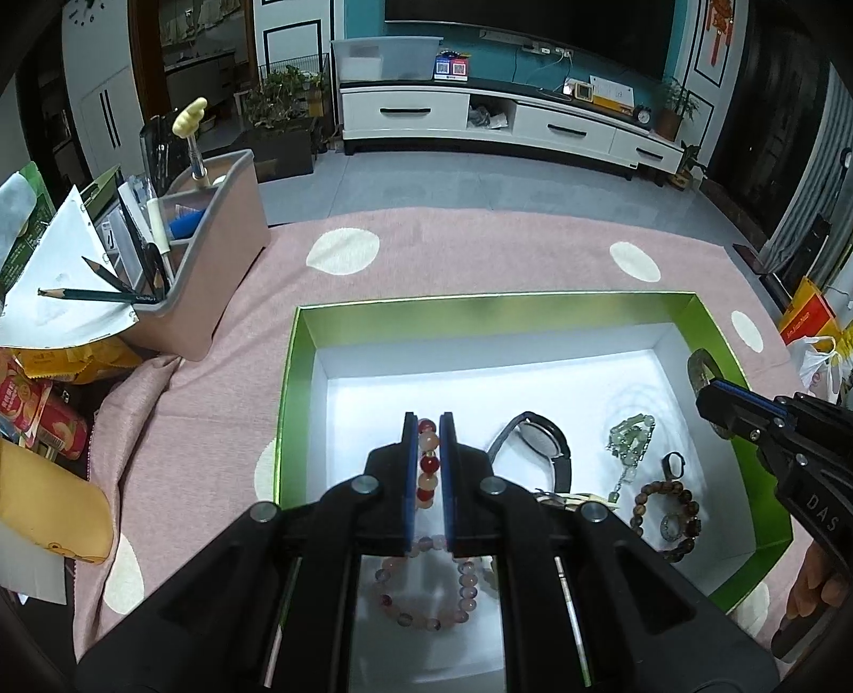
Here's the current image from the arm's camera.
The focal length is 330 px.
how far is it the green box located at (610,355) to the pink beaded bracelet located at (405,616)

Somewhere around 23.2 centimetres.

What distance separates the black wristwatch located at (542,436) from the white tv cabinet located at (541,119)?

Around 168.7 centimetres, point to point.

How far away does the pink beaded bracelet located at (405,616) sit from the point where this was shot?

The depth is 12.4 centimetres.

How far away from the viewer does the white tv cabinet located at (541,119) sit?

Estimated at 130.0 centimetres.

